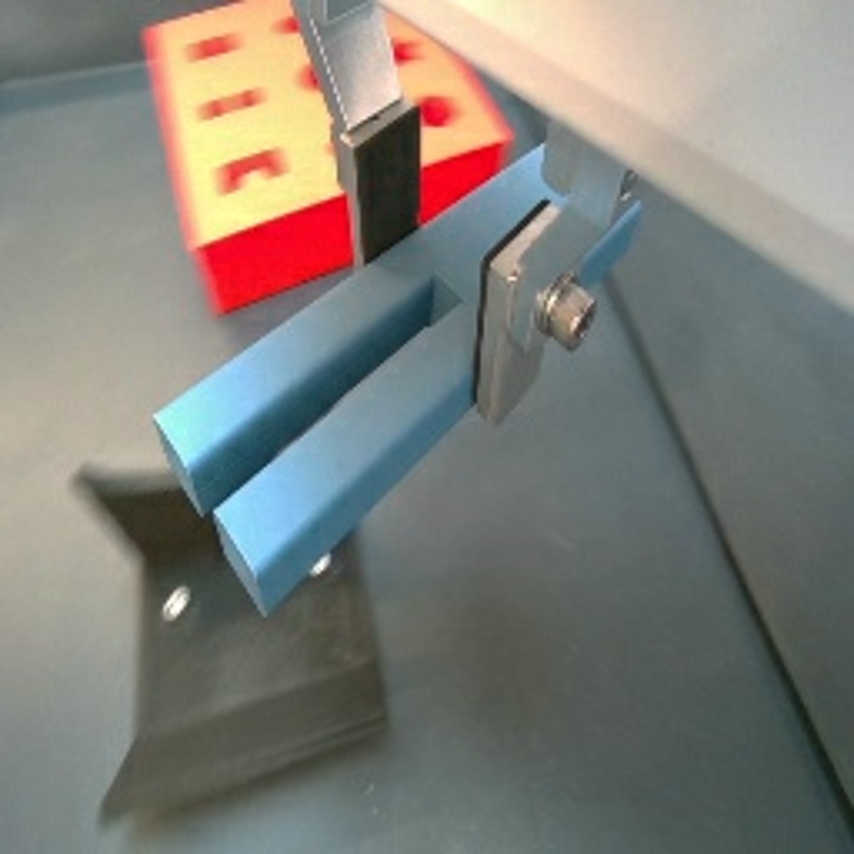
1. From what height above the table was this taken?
The camera is at 10.9 inches.
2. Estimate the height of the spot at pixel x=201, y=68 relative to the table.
It's 1.9 inches up.
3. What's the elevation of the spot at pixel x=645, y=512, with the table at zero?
It's 0.0 inches up.
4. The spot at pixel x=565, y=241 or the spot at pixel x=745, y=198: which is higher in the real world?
The spot at pixel x=745, y=198 is higher.
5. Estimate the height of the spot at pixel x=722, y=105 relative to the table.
Its height is 9.6 inches.
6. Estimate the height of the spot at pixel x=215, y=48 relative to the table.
It's 1.7 inches up.
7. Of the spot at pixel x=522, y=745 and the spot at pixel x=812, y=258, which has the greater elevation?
The spot at pixel x=812, y=258 is higher.
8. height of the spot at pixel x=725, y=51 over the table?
Its height is 9.7 inches.
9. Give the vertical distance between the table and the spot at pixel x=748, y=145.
Its height is 9.5 inches.
